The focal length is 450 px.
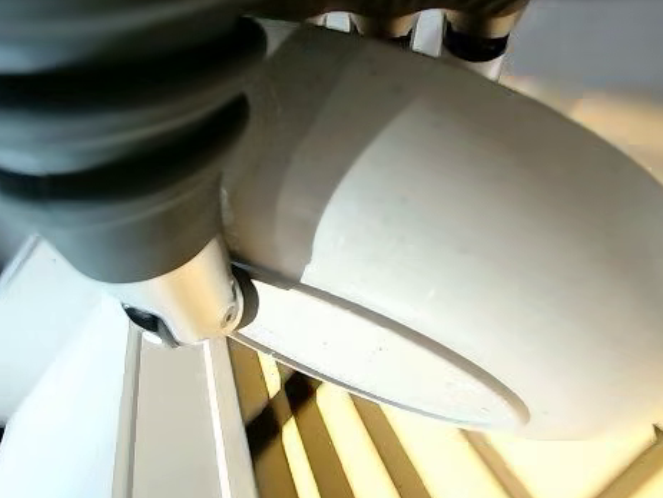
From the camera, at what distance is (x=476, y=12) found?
91 millimetres

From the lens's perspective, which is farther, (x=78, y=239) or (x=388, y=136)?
(x=388, y=136)

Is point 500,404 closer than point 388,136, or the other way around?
point 388,136

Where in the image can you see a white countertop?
(60, 464)

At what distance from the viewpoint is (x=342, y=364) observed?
0.145 metres

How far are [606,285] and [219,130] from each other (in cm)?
7.9

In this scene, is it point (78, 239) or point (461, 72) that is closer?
point (78, 239)

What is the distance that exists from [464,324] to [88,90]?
0.079 m

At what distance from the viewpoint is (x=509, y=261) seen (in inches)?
3.51

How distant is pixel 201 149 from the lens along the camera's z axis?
59 mm

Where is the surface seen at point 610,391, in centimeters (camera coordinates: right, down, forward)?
(6.3, 3.2, 10.5)

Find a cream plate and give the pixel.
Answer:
[473,266]

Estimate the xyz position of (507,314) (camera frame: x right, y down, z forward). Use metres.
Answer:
(0.036, 0.013, 0.094)

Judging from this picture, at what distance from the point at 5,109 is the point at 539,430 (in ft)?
0.454

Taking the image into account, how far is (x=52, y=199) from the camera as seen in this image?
0.052 m

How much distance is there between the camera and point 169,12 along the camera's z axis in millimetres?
46

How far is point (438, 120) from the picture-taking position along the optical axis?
8.3 cm

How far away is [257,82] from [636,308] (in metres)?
0.088

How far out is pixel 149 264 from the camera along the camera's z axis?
6.9 centimetres
